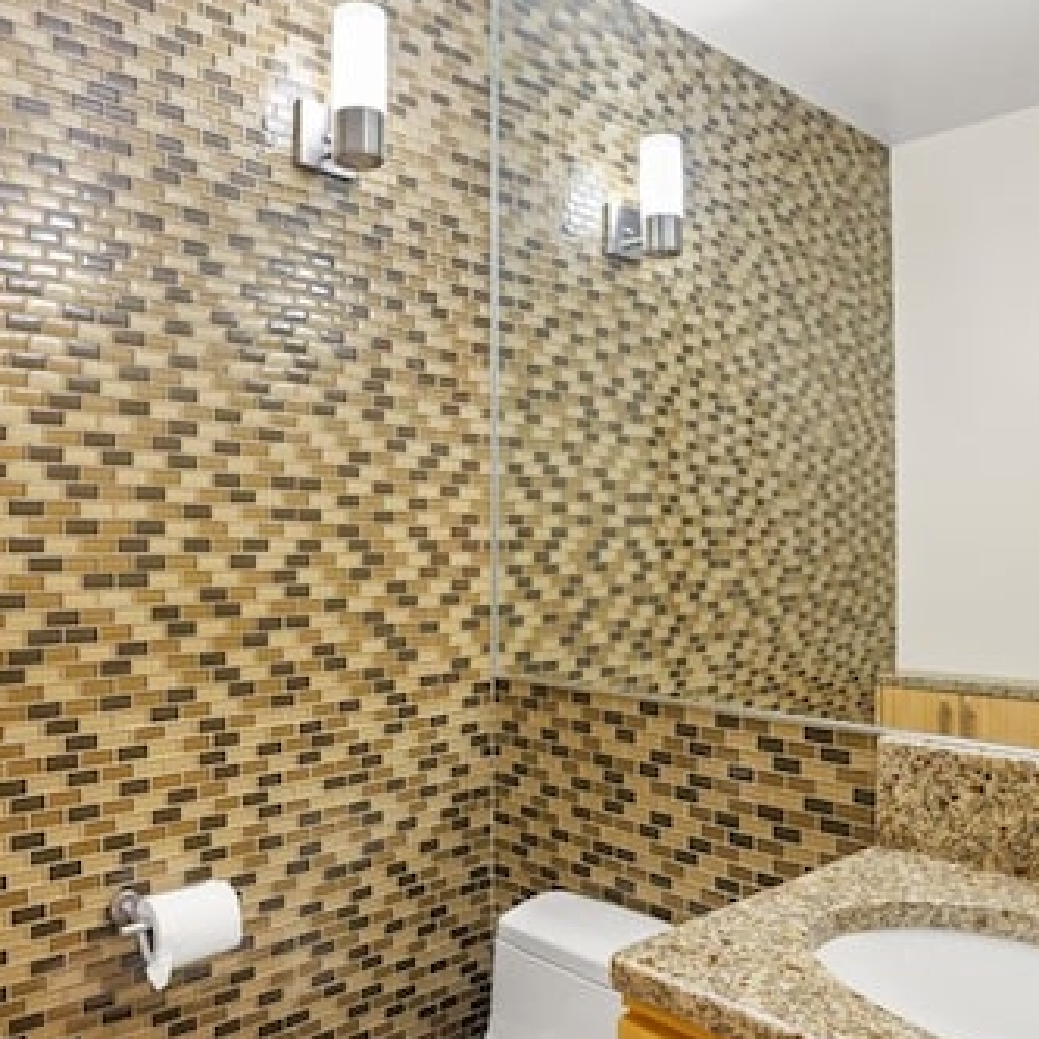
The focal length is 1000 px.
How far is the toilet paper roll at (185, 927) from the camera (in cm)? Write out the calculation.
Edges: (138, 947), (244, 919)
Real span ≈ 15.4 cm
Span in the image = √((244 - 138)² + (947 - 919)²) = 110 px
Depth = focal length · real span / span in the image = 1000 · 15.4 / 110 = 140.0 cm
